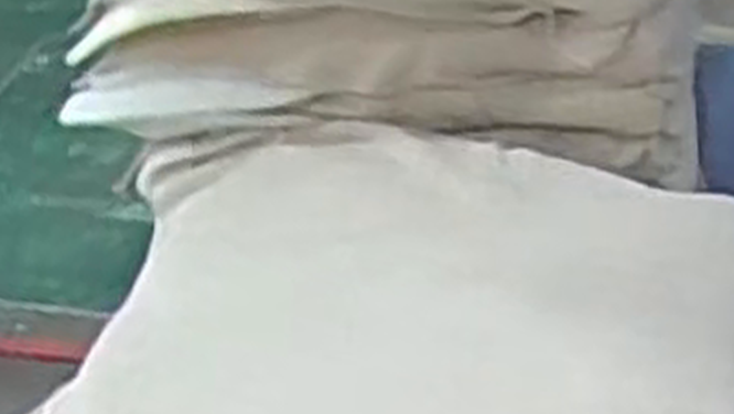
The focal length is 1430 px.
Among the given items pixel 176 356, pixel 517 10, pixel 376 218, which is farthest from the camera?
pixel 517 10

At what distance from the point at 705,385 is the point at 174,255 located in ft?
1.38

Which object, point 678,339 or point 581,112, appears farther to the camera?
point 581,112

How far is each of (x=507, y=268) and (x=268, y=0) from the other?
372 millimetres

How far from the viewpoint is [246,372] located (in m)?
1.02

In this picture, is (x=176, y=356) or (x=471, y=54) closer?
(x=176, y=356)

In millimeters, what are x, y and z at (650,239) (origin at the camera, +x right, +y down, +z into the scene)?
(227, 26, 1143)

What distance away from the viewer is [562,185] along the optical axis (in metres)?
1.22

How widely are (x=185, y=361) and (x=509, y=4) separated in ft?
1.57

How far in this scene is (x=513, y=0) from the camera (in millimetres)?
1305

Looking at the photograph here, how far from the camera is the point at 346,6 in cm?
130.6

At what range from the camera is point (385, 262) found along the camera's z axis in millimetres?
1112

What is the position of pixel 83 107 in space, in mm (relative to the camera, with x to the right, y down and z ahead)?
(-278, -98, 1419)

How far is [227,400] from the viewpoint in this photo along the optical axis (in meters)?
0.99

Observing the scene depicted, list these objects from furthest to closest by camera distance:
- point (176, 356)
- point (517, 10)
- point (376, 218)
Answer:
point (517, 10), point (376, 218), point (176, 356)

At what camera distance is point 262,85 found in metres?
1.37

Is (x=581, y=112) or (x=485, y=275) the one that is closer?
(x=485, y=275)

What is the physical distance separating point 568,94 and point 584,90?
0.01 meters

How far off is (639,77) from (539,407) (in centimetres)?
38.7

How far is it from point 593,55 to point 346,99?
0.24m

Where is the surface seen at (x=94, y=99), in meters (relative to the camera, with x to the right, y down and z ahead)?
(-0.265, -0.104, 1.406)

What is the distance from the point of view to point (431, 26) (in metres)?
1.31

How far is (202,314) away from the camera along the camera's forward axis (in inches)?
42.08
